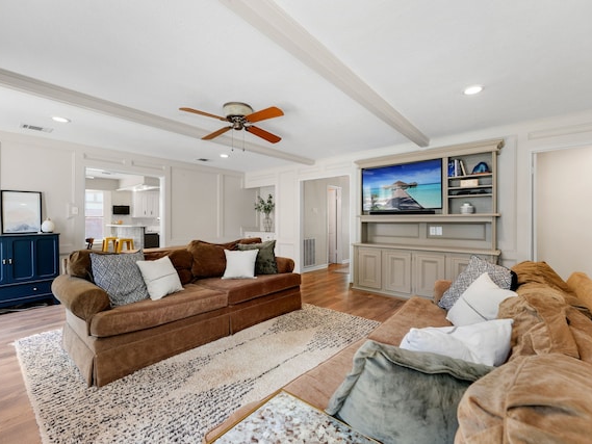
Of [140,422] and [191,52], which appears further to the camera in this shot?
[191,52]

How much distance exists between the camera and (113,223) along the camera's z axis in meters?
8.66

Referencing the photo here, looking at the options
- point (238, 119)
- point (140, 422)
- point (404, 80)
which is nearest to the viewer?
point (140, 422)

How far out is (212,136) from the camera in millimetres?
3389

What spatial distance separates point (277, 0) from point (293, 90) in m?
1.07

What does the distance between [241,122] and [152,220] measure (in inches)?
280

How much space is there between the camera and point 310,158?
560 centimetres

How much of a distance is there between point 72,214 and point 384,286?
5.17 meters

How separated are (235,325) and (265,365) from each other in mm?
758

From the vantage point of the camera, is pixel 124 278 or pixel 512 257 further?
pixel 512 257

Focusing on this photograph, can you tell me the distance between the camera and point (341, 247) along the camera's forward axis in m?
7.85

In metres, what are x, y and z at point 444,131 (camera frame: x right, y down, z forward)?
(2.09, -1.27, 3.84)

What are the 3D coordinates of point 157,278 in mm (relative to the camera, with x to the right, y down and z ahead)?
(-1338, 544, 2709)

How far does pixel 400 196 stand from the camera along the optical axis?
451 cm

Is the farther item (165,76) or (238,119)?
(238,119)

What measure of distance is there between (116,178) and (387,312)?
8.75 metres

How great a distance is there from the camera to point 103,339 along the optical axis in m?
2.08

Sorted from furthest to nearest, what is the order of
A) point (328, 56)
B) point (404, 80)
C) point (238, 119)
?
point (238, 119), point (404, 80), point (328, 56)

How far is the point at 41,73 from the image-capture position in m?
2.41

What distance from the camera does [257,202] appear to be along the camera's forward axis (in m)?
7.64

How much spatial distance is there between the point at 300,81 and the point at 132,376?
9.12ft

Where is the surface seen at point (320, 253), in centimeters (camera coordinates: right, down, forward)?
(63, 79, 696)

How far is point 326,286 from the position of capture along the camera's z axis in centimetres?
509
